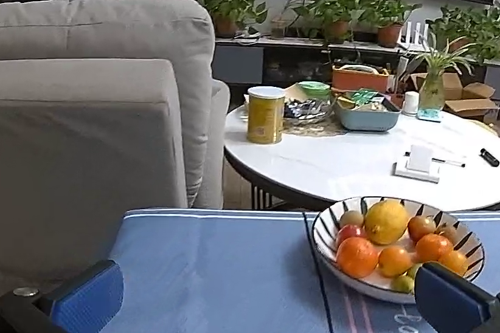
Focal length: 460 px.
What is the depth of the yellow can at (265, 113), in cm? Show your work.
Real size ≈ 13.3 cm
Edges: (264, 143), (266, 86)
Size in pixels = √((266 - 264)² + (143 - 86)²) = 57 px
Distance from the camera = focal length × real size / size in pixels = 460 × 13.3 / 57 = 107.3 cm
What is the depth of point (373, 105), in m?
1.205
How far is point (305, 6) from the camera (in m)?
2.529
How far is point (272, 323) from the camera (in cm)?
37.1
